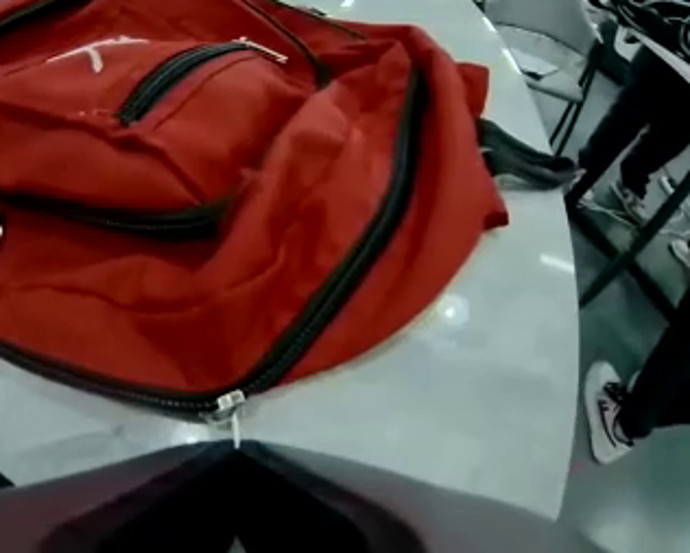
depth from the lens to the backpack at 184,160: 13 centimetres.
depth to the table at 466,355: 14 centimetres.
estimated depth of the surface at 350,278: 13 centimetres.
